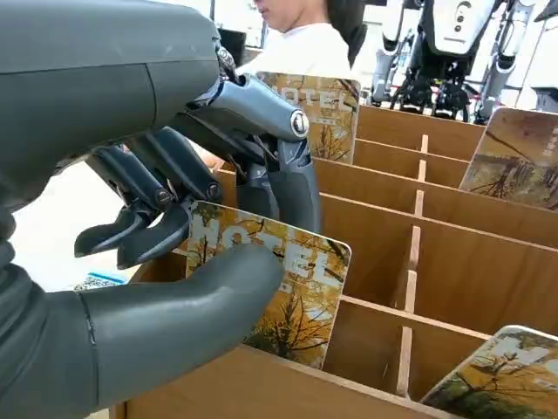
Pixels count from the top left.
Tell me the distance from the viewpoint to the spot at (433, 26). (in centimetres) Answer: Its depth is about 149.2 centimetres.
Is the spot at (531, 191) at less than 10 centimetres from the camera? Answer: No.
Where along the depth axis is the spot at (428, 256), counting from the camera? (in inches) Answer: Maybe 7.0 inches.
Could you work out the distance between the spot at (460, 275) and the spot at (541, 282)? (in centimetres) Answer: Close to 3.3 centimetres.
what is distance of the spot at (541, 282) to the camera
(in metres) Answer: Roughly 0.163 metres.
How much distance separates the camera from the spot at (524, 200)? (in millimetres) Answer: 183 millimetres.
